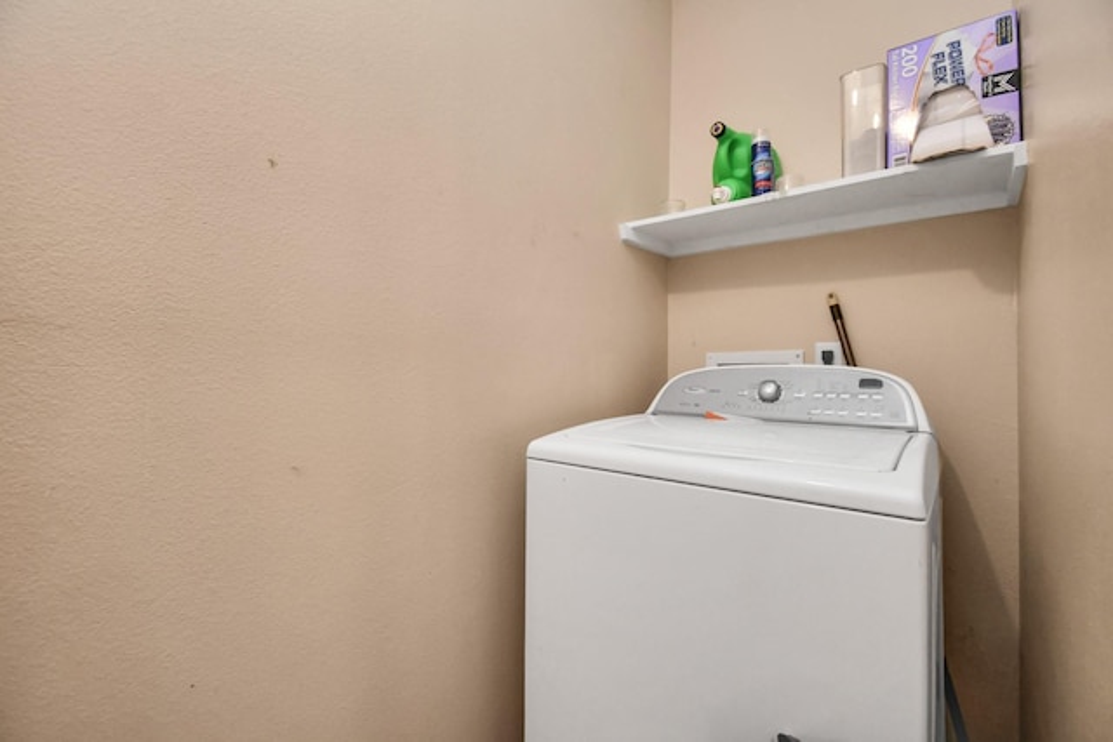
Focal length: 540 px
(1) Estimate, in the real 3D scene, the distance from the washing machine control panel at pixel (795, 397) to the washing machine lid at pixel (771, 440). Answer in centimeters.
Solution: 26.2 cm.
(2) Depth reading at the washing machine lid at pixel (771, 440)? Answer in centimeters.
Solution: 98.8 cm.
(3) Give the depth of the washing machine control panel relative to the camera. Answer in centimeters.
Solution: 119.8 cm.
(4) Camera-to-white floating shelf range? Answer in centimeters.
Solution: 134.7 cm.
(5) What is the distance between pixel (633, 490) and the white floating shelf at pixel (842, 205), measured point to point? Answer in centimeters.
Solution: 95.4 cm.
